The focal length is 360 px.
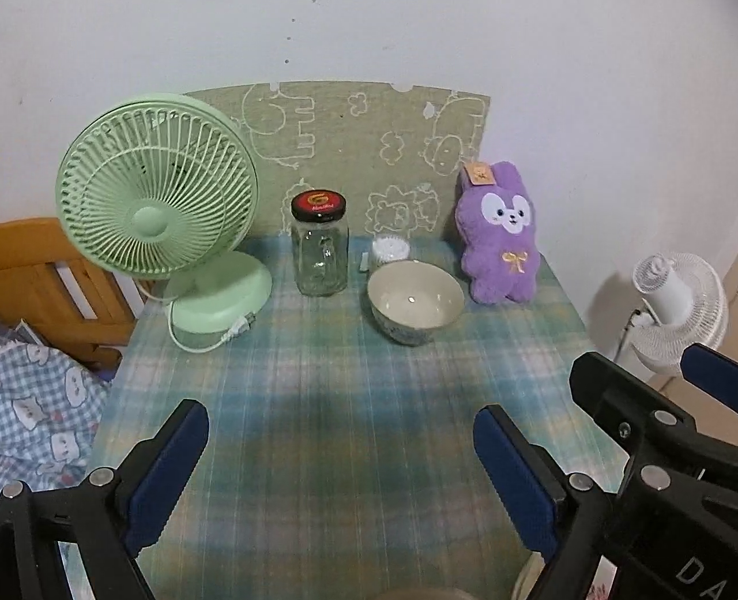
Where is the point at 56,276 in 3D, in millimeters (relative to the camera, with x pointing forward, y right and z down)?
(557, -689, -57)

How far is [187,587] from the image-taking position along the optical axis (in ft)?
0.714

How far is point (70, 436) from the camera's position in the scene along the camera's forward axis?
48.0 cm

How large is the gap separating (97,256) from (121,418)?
19.8cm

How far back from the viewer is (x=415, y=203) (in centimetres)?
57.9

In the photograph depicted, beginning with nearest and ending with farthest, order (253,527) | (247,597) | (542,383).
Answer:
(247,597)
(253,527)
(542,383)

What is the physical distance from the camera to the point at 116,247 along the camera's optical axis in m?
0.286

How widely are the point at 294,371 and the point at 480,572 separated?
0.314m

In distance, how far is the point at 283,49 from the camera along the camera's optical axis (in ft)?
1.262

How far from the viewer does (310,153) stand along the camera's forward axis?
501 millimetres

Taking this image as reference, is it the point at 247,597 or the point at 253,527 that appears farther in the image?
the point at 253,527

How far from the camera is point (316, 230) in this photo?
43.7 cm

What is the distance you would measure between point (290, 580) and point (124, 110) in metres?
0.440

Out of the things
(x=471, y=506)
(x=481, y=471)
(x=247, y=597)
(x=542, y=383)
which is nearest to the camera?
(x=247, y=597)

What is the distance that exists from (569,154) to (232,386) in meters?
0.654

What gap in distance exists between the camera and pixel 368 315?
0.496m

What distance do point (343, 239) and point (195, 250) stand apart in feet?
0.639

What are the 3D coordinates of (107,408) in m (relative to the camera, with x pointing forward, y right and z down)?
(0.341, -0.326, 0.137)

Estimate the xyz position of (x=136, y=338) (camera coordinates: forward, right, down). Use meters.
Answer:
(0.428, -0.333, 0.055)

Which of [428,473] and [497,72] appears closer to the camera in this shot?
[428,473]

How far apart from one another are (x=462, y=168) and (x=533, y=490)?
0.538 m

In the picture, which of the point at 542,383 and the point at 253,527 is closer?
the point at 253,527

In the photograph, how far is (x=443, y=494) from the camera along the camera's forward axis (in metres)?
0.319
